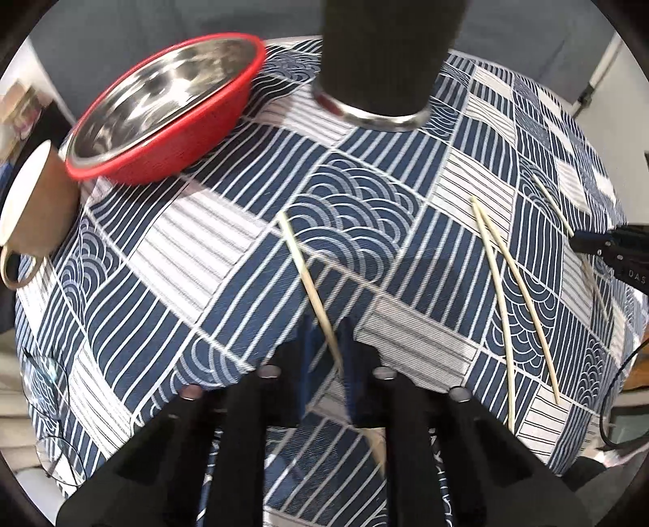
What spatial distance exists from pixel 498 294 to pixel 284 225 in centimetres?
14.9

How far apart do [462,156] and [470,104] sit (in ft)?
0.37

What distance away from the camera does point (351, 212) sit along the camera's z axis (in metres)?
0.15

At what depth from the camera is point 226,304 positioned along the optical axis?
5.19 inches

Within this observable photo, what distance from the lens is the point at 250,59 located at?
120 millimetres

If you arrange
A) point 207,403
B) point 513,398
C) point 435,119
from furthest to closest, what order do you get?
1. point 435,119
2. point 513,398
3. point 207,403

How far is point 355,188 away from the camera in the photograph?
159 millimetres

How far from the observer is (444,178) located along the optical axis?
168mm

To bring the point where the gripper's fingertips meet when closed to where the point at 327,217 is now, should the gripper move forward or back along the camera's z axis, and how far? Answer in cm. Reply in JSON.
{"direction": "forward", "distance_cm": 2.1}

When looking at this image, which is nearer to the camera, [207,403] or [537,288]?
[207,403]

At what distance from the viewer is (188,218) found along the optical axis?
5.81 inches

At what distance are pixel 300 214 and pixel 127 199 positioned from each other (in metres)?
0.14

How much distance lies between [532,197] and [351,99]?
193mm

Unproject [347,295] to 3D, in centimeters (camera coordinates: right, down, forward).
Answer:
(1.3, 1.7, 13.7)

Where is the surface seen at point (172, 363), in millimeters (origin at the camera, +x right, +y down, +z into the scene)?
(-88, 58, 118)

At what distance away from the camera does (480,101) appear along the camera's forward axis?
22.0cm

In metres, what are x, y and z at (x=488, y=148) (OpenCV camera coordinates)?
(0.162, -0.114, 0.187)

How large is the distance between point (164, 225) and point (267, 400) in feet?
0.45

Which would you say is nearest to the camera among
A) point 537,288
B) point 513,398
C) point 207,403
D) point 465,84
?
point 207,403

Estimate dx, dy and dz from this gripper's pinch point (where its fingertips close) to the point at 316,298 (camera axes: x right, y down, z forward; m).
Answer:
(-0.003, -0.016, 0.004)

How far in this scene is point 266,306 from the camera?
0.13 m

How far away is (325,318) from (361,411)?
6.8cm

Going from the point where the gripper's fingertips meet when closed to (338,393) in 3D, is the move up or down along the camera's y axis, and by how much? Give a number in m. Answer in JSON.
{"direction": "down", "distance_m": 0.034}

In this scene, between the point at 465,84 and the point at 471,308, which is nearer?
the point at 471,308

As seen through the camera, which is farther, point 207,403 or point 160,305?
point 160,305

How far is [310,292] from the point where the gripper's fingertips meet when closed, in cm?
2.1

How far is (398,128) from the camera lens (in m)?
0.18
